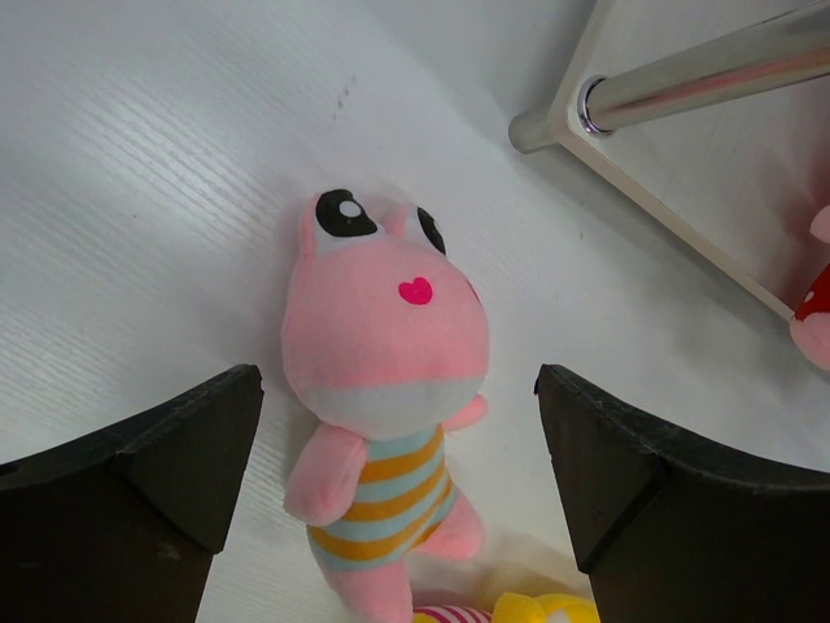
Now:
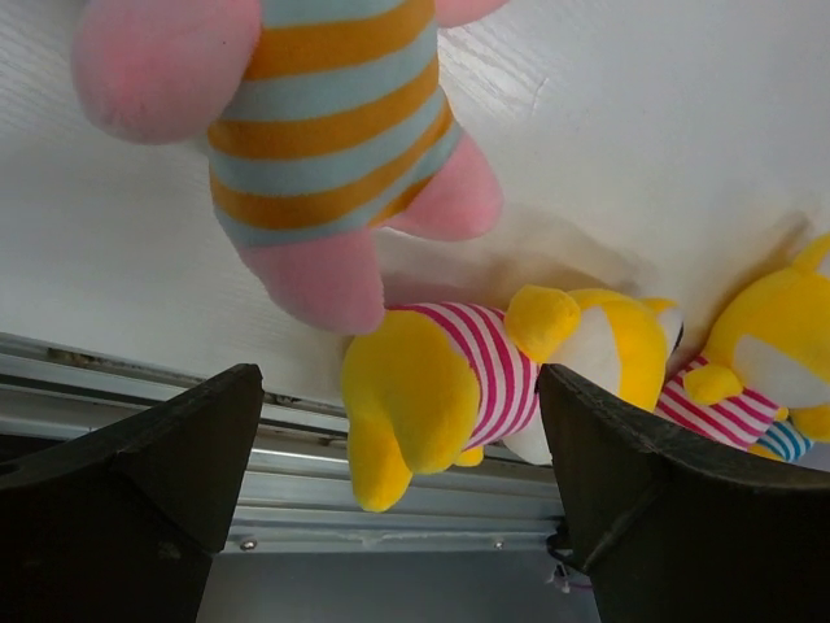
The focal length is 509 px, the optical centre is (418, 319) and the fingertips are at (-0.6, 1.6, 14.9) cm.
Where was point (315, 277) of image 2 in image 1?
[373, 592]
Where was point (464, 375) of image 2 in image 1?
out of view
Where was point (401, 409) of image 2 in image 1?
out of view
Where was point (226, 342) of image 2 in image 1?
out of view
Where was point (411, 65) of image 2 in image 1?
[433, 466]
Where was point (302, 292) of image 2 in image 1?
[364, 602]
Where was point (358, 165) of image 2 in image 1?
[402, 522]
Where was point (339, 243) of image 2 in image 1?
[388, 569]
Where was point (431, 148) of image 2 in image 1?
[440, 505]
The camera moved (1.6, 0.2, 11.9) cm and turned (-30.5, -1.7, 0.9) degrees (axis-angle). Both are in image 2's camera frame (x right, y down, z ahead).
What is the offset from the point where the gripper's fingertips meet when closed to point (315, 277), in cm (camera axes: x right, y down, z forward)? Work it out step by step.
Match in image 1: (373, 592)
Lens distortion: small
Without the rotation = (373, 592) rotated by (30.5, 1.7, -0.9) degrees = (395, 299)
Disparity in x = 395 - 315 = 80 px
Pixels from centre = 395 - 418 = -23 px
Depth = (focal length * move right - pixels from centre * move ahead) / disparity = (509 * 1.6 - (-23) * 11.9) / 80 = (814.4 - (-273.7)) / 80 = 1088.1 / 80 = 13.6 cm
Right of the camera = (x - centre x) * depth / focal length = (315 - 418) * 13.6 / 509 = -2.8 cm
Down from the camera = (y - centre y) * depth / focal length = (277 - 319) * 13.6 / 509 = -1.1 cm
From the fingertips = (right, down, depth) - fingertips = (-2.8, -1.1, 13.6) - (-0.6, 1.6, 14.9) = (-2.2, -2.7, -1.3) cm
Would closing now pinch that exact spot? no
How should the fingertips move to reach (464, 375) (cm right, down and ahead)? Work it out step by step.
Match in image 1: out of view, so can't triangulate
Depth by eye: about 20.1 cm
Right of the camera = (x - centre x) * depth / focal length = (464 - 418) * 20.1 / 509 = 1.8 cm
Down from the camera = (y - centre y) * depth / focal length = (375 - 319) * 20.1 / 509 = 2.2 cm
From the fingertips = (right, down, depth) - fingertips = (1.8, 2.2, 20.1) - (-0.6, 1.6, 14.9) = (2.4, 0.6, 5.2) cm
Would closing now pinch that exact spot? no
